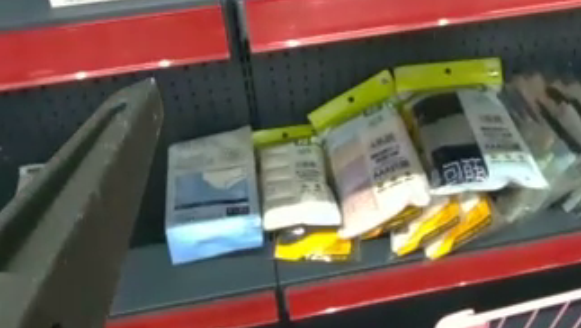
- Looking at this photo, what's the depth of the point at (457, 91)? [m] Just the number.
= 0.806
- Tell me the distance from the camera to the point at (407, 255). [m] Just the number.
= 0.737
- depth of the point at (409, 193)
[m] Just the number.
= 0.713
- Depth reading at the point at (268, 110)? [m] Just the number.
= 0.873
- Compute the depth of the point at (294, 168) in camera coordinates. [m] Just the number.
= 0.803
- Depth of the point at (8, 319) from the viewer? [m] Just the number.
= 0.075
